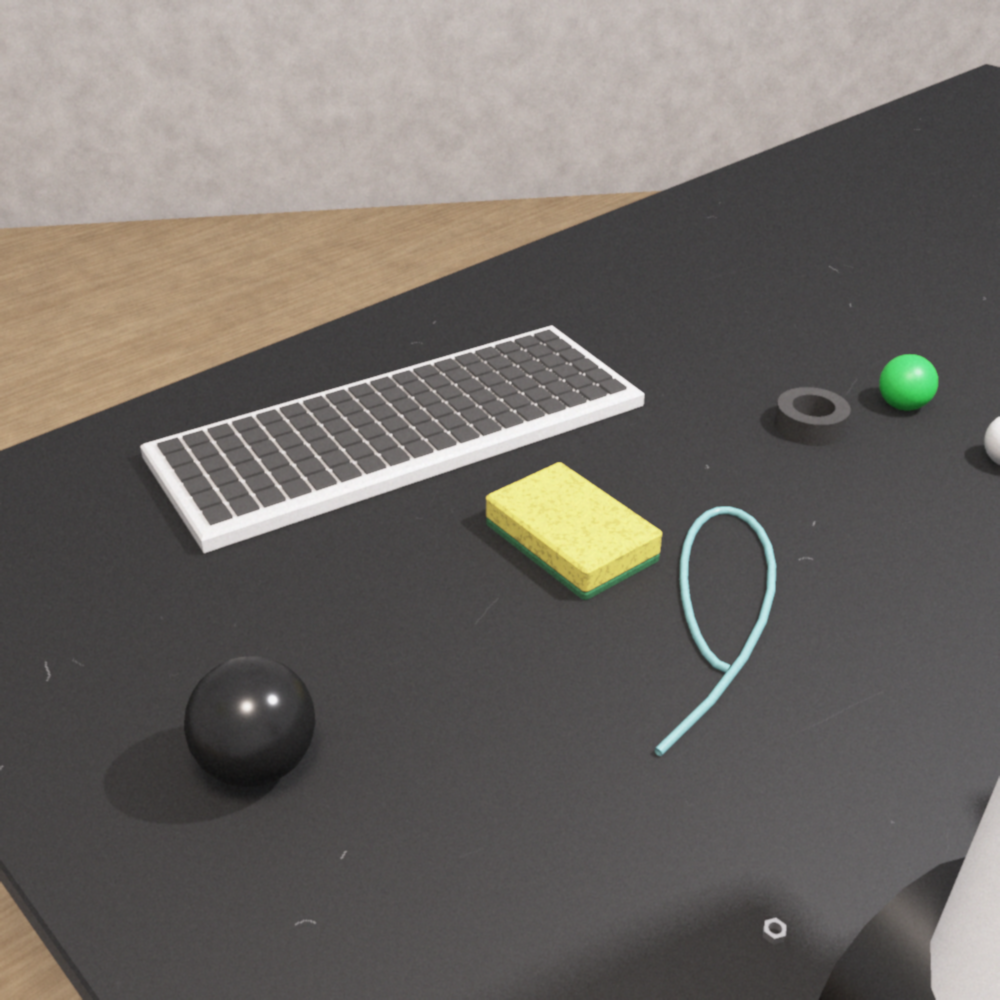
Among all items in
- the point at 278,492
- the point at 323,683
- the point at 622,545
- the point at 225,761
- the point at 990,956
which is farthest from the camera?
the point at 278,492

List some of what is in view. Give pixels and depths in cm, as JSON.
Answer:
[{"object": "ball", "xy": [908, 382], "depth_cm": 89.7}]

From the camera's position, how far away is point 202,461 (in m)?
0.836

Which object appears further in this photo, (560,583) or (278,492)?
(278,492)

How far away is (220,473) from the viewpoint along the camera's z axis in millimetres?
824

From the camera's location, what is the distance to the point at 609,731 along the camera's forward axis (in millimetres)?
654

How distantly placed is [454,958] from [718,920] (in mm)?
125

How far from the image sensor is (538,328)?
1033 mm

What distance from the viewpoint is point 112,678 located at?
2.251ft

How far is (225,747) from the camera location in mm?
582

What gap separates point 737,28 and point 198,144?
1.529m

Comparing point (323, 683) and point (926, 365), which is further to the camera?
point (926, 365)

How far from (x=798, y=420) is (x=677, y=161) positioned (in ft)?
9.189

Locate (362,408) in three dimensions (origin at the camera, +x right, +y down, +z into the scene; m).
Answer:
(-0.104, -0.069, 0.893)

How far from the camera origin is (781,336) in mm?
1022

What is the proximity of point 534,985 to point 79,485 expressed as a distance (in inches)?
19.58

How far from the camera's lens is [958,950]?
0.341m

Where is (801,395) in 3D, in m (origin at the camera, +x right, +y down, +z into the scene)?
(0.231, -0.080, 0.906)
